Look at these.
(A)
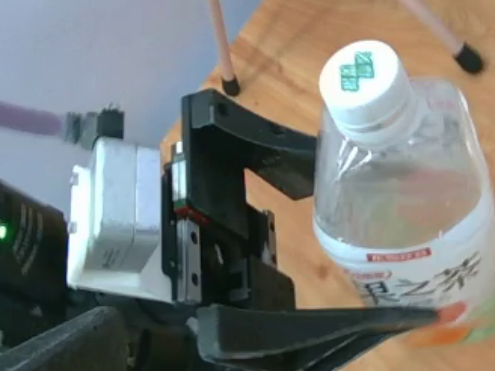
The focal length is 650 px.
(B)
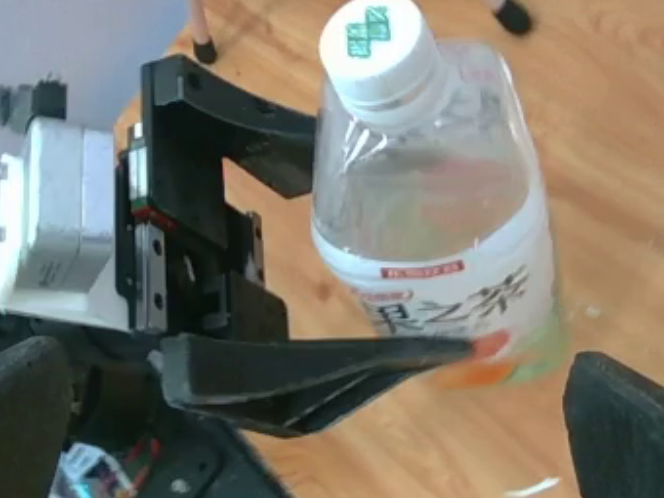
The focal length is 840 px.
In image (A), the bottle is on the right.
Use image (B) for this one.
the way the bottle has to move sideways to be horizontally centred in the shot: left.
